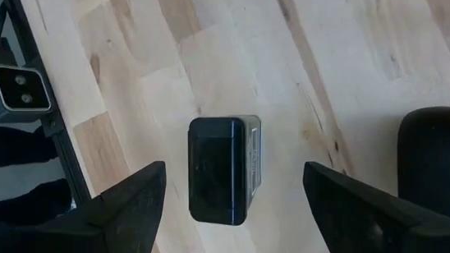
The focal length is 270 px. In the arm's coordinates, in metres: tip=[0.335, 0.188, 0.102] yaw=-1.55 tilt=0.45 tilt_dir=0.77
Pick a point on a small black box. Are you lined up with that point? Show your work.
Small black box: at (222, 169)
Spot straight below the gripper: (252, 158)
Offset right in the picture ≈ -0.013 m
Offset up in the picture ≈ -0.005 m
Picture right, in the arm's axes = (cos(yaw), sin(yaw)) = (cos(-1.55), sin(-1.55)) = (0.021, -1.000)
Picture up, in the arm's axes = (-sin(yaw), cos(yaw)) = (1.000, 0.021)
Move = offset right × picture right + offset up × picture up = -0.013 × (0.021, -1.000) + (-0.005) × (1.000, 0.021) = (-0.005, 0.013) m
Goal = tip + move = (0.335, 0.188) + (-0.005, 0.013) = (0.330, 0.201) m
Distance to move = √((-0.005)² + 0.013²) = 0.014 m
Lined up (within 0.02 m)? 0.014 < 0.02, so yes
